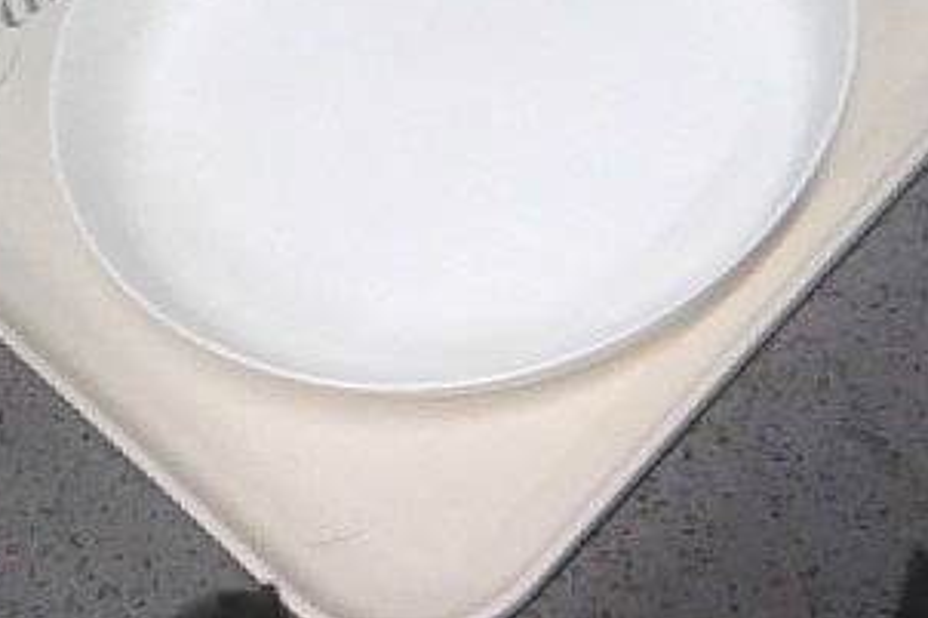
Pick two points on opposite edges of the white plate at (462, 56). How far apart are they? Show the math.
True span ≈ 18.3 cm
Edge pixels: (53, 67), (849, 67)
Span in the image = 849 - 53 = 796 px
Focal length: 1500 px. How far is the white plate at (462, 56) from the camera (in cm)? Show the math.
Distance = focal length · true span / span in the image = 1500 · 18.3 / 796 = 34.5 cm
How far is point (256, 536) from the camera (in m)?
0.31
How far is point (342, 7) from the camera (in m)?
0.37
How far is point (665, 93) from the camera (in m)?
0.35
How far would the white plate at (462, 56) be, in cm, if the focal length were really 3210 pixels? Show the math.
Distance = focal length · true span / span in the image = 3210 · 18.3 / 796 = 73.8 cm
